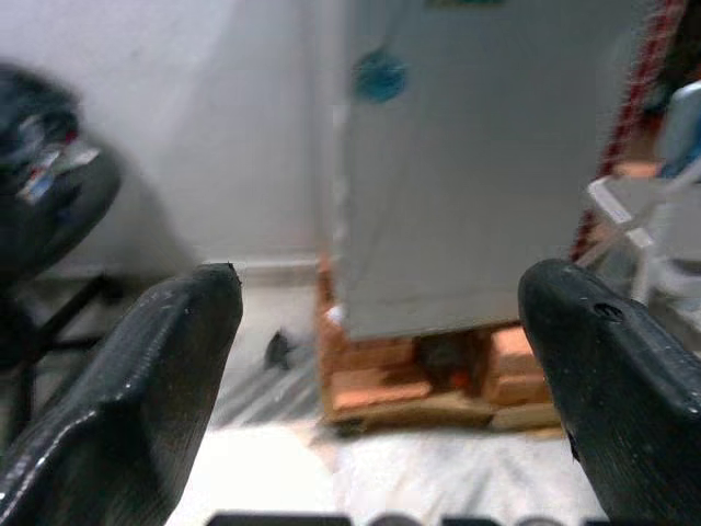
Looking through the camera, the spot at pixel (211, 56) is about 39.4 inches away.
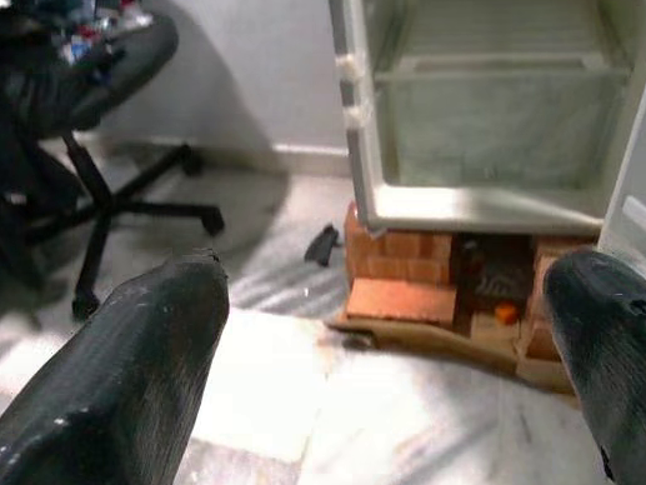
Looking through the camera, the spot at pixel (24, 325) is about 46.8 inches away.
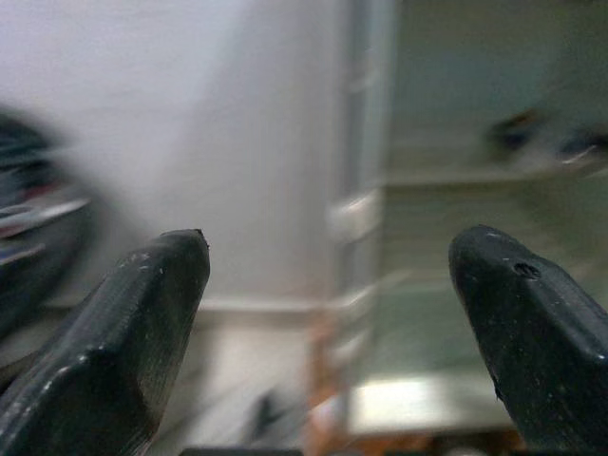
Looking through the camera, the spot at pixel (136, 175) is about 33.9 inches away.
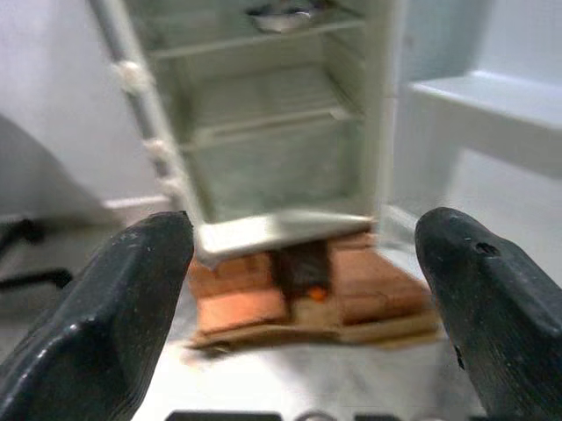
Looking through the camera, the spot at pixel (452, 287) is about 3.3 inches away.
